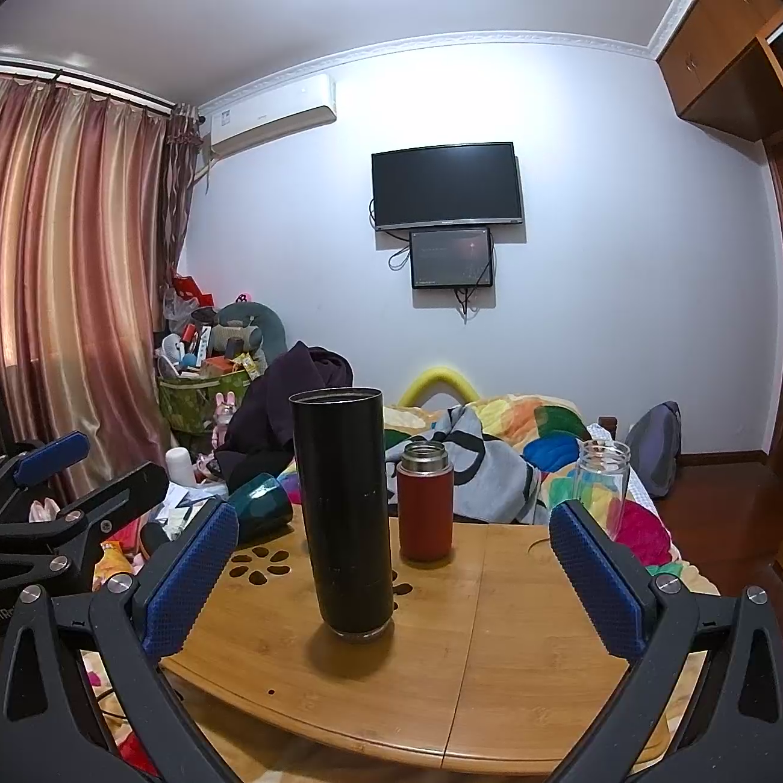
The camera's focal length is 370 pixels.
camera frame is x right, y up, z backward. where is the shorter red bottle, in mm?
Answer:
(34, -74, -369)
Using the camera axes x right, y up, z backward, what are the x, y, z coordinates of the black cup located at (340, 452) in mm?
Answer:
(-31, -32, -230)
